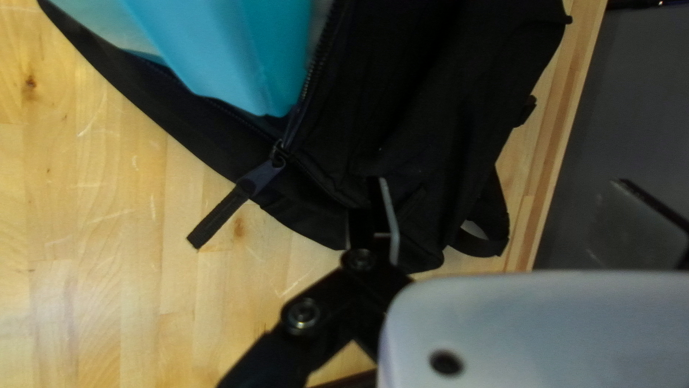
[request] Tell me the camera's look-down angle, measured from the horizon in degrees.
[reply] 56
